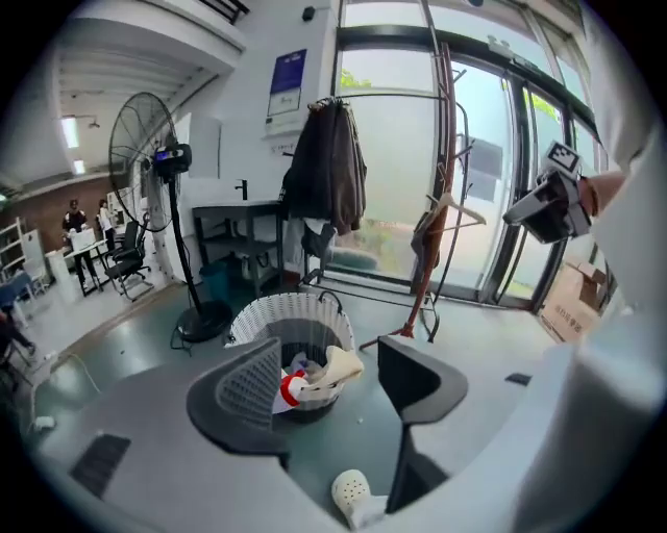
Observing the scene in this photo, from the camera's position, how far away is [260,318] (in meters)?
0.597

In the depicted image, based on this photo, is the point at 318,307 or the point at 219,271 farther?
the point at 219,271

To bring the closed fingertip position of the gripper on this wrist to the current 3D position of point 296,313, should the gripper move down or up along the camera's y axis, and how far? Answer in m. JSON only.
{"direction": "down", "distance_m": 0.178}

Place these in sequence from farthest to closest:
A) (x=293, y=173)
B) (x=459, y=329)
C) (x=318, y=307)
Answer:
(x=459, y=329), (x=293, y=173), (x=318, y=307)

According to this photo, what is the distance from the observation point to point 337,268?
5.197 feet

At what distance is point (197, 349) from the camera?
27.32 inches

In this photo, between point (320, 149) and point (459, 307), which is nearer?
point (320, 149)

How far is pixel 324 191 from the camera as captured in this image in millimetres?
706

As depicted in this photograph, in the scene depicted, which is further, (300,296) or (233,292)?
(233,292)

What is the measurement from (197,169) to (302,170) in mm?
1272

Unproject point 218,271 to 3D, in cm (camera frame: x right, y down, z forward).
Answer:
(-89.8, 7.0, 109.6)

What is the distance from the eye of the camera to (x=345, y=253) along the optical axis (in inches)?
63.99

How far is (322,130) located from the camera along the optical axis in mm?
643

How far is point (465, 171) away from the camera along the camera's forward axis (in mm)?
705

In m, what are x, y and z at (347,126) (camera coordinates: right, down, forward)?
(0.087, -0.717, 0.670)

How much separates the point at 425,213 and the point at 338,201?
0.418 meters

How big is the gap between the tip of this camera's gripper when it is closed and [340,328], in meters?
0.494

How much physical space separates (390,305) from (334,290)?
509 mm

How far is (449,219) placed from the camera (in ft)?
3.771

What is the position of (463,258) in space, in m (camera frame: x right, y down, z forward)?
(1.261, -0.036, 1.240)

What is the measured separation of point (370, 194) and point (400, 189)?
0.264m

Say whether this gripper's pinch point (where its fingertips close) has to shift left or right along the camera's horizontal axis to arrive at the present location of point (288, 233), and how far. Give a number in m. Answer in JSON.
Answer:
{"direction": "left", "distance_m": 0.270}

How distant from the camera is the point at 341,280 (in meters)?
1.557

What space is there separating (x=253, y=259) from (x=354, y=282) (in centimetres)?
93.6

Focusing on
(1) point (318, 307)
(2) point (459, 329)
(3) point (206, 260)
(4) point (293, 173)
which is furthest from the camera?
(3) point (206, 260)

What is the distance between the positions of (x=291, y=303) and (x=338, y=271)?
3.174ft

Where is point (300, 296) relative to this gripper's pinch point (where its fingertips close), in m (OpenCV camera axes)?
(-0.136, 0.089, 0.538)
